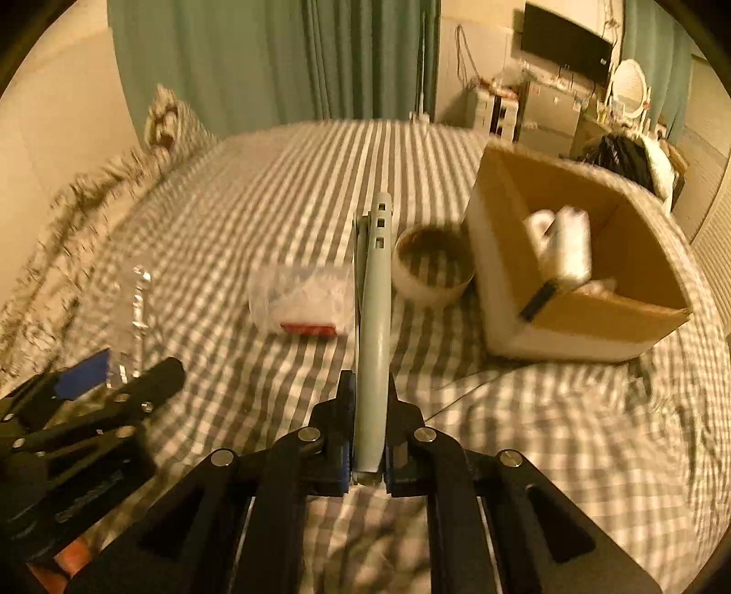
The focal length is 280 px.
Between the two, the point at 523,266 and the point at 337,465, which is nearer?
the point at 337,465

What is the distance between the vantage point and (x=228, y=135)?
95.7 cm

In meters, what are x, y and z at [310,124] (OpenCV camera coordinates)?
(-0.124, -0.419, 0.540)

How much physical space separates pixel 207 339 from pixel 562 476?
312mm

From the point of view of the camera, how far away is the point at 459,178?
371 millimetres

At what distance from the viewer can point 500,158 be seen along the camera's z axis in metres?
0.234

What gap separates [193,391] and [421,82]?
222.1cm

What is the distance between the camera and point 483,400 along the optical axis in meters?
0.175

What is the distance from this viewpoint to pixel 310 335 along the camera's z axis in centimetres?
25.5

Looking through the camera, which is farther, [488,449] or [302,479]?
[488,449]

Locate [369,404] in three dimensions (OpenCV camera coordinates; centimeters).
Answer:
(0.1, 2.8, 7.8)

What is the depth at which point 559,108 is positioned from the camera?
108.2 centimetres

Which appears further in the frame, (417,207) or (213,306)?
(417,207)

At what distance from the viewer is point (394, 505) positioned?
5.19 inches

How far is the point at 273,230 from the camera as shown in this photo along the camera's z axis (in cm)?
32.5

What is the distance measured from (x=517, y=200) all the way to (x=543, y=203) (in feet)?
0.463

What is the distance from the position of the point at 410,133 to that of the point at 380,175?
0.583 feet

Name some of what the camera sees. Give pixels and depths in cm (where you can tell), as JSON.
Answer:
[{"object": "tape roll", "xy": [432, 270], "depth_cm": 28.2}, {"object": "pale grey-green folding hanger", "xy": [373, 320]}, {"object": "white bottle", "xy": [564, 245], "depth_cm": 13.7}, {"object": "open cardboard box", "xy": [640, 315]}]
